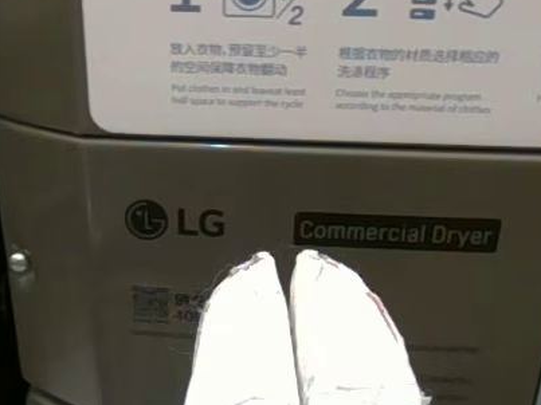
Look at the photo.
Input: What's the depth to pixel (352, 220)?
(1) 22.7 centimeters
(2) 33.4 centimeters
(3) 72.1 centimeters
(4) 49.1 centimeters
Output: 2
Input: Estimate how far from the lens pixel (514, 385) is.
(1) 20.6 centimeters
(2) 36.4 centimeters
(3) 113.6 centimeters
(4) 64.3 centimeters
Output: 2
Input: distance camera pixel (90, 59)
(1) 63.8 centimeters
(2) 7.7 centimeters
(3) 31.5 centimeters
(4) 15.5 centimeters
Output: 3
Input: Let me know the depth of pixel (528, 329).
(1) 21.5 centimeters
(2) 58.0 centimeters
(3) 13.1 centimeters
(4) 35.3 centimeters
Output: 4
